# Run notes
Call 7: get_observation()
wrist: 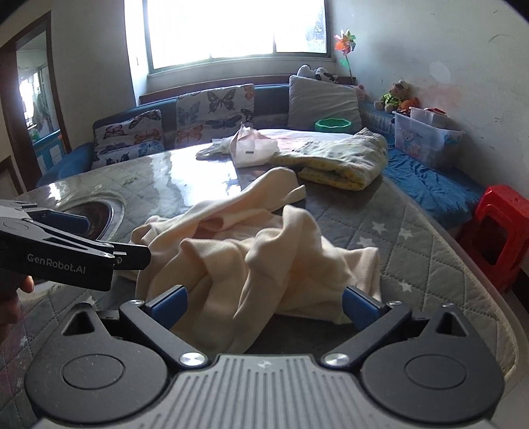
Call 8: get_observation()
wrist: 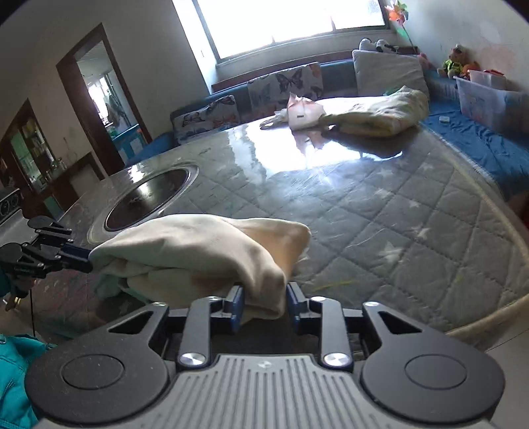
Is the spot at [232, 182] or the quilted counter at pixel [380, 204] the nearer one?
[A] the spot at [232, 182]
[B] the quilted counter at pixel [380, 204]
[B] the quilted counter at pixel [380, 204]
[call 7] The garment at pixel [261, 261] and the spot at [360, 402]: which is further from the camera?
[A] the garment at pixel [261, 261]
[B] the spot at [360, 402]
[A] the garment at pixel [261, 261]
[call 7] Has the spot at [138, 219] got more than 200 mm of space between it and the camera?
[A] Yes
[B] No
[A] Yes
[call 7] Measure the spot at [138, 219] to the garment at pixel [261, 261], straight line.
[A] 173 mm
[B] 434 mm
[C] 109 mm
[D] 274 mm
[D] 274 mm
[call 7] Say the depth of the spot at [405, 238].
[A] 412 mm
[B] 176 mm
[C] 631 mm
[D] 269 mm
[D] 269 mm
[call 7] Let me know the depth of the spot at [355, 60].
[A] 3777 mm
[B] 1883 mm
[B] 1883 mm
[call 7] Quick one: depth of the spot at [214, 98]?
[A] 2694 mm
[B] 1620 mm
[B] 1620 mm
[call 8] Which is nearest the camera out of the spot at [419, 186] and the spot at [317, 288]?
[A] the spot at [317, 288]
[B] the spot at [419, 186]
[A] the spot at [317, 288]
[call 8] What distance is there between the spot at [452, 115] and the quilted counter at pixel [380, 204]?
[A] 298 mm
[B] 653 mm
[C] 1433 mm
[C] 1433 mm
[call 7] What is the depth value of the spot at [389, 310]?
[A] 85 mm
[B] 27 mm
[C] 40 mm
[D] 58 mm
[A] 85 mm
